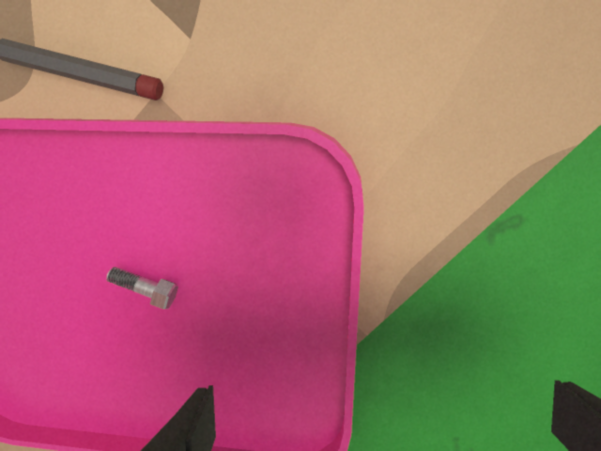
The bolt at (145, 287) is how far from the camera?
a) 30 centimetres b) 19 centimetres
b) 19 centimetres
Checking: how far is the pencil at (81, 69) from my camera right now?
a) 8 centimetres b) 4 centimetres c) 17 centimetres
c) 17 centimetres
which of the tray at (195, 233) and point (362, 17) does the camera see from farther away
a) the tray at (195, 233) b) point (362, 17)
a) the tray at (195, 233)
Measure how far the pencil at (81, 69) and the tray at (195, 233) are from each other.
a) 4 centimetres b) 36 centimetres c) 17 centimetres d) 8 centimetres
d) 8 centimetres
